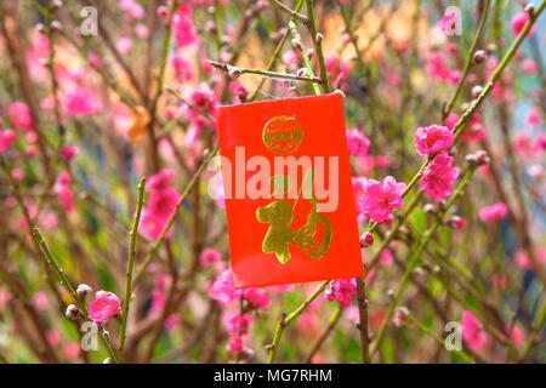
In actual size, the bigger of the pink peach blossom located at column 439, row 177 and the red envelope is the red envelope.
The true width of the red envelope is 7.7 cm.
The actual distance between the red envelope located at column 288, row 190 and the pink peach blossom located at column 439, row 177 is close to 12.0 cm.
